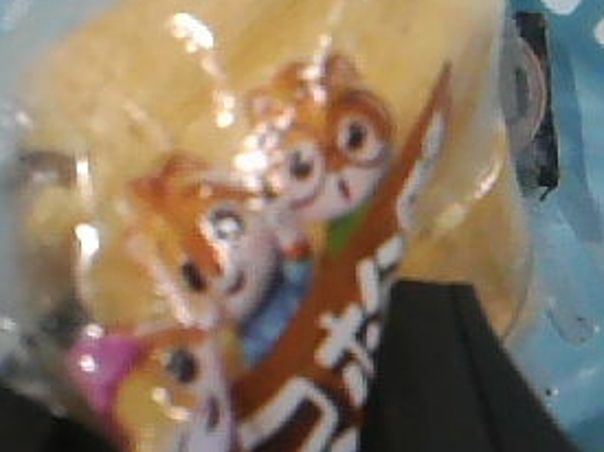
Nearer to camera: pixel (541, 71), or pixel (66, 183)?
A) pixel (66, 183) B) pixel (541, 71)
A

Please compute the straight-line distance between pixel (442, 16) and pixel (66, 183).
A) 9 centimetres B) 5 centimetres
B

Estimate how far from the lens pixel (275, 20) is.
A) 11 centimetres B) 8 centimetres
A

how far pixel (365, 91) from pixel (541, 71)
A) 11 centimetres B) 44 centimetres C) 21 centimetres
C

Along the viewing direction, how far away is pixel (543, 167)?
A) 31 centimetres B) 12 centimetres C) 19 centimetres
A

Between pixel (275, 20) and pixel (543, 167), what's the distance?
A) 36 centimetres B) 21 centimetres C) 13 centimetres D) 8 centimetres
B

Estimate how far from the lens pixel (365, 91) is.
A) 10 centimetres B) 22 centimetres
A

